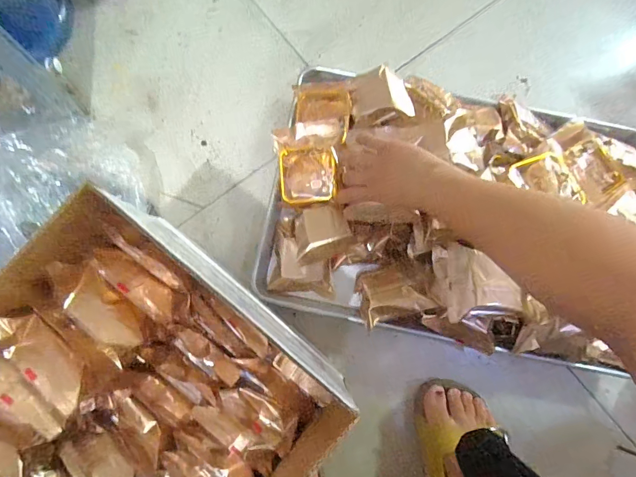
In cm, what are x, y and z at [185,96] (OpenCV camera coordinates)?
(-24.2, -25.8, 68.5)

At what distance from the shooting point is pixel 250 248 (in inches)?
24.95

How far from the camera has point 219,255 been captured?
24.43 inches

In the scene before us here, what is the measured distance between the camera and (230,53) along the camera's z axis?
70.8cm

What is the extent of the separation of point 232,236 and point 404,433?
1.323ft

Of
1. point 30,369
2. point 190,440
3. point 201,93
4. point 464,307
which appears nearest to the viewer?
point 30,369

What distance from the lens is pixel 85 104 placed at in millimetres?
642

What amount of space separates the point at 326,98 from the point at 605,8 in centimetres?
66.8

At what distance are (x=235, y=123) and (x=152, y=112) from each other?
14.8 centimetres

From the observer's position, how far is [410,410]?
0.574 m

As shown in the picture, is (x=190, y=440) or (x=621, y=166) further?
(x=621, y=166)

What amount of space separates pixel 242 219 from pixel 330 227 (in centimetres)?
15.9

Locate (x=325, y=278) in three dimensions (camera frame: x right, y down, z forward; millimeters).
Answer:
(12, 63, 614)

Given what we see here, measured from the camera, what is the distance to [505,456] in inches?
14.84

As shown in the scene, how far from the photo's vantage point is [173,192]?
2.116ft

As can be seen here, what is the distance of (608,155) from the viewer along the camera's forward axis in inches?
22.76

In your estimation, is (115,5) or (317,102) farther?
(115,5)

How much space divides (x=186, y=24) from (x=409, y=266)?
1.976ft

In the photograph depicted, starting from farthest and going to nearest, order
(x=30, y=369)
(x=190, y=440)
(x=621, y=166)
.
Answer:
(x=621, y=166), (x=190, y=440), (x=30, y=369)

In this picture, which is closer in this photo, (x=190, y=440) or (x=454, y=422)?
(x=190, y=440)

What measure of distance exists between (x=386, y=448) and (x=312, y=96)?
554 millimetres

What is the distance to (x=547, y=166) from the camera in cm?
54.5

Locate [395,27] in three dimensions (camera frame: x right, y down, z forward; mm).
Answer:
(155, -424, 773)
